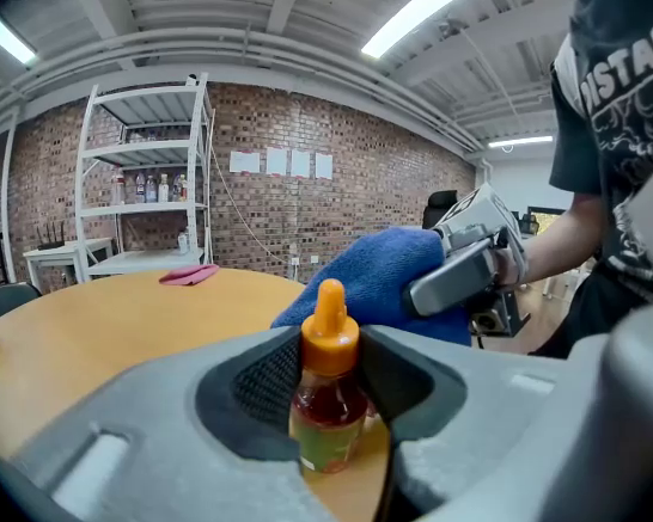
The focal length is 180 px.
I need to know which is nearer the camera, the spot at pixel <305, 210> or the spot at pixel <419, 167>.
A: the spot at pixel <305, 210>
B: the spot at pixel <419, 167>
A
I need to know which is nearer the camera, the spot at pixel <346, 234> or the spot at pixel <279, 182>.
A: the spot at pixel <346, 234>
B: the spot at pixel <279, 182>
B
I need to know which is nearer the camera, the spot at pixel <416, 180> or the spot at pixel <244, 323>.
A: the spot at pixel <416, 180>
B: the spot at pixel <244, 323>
B
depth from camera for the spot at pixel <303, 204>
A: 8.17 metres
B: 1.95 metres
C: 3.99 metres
B
